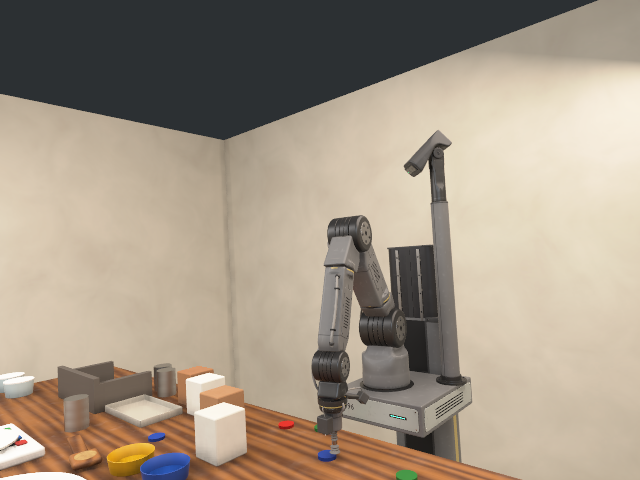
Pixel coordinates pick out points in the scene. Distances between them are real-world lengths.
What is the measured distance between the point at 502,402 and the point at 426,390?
124.0cm

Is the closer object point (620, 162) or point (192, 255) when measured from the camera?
point (620, 162)

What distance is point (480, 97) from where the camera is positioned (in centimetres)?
227.7

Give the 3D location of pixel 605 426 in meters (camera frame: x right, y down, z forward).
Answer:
(1.265, 0.826, 1.912)

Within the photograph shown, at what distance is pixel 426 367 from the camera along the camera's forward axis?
1.40 m

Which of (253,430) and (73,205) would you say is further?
(73,205)

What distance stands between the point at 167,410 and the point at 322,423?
0.67 meters

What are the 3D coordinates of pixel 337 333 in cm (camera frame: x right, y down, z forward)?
(4.1, 21.7, 100.0)

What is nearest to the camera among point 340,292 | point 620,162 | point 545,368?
point 340,292

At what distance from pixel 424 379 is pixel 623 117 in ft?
4.86

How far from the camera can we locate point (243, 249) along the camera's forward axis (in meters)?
3.58

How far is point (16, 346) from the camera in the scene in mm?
2527

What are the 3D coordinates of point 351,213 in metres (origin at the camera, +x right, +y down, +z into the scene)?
(0.207, -0.174, 2.841)

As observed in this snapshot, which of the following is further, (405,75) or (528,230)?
(405,75)

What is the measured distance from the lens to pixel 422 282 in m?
1.42

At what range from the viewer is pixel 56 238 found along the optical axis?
2725 millimetres

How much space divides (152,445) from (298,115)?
2.55m

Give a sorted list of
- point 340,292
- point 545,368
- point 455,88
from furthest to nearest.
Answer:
point 455,88 > point 545,368 > point 340,292

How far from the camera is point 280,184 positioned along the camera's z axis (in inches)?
129.47

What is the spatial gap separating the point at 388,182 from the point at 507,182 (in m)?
0.71

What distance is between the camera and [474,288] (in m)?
2.30

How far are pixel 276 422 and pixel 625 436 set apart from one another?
160.2 cm

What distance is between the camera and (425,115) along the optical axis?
2.49 metres
